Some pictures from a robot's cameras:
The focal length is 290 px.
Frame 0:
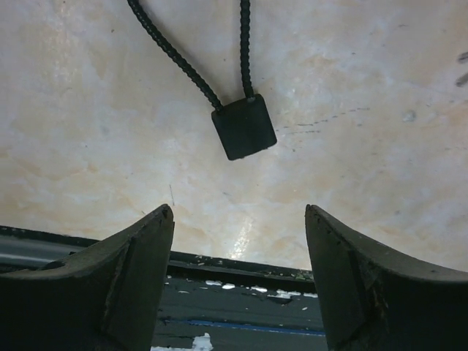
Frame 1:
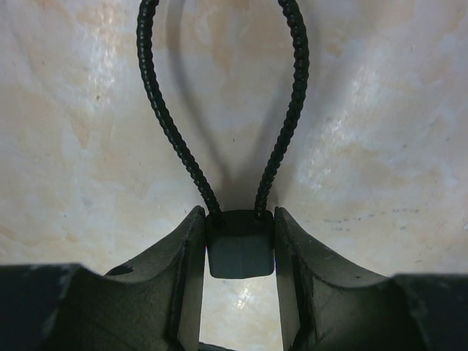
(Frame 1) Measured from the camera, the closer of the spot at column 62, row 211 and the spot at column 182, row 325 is the spot at column 182, row 325.
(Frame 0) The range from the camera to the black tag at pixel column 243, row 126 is 0.17 meters.
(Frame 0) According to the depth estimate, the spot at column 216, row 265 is 0.27 meters from the camera.
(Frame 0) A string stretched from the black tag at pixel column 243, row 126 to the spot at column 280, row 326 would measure 0.25 meters.
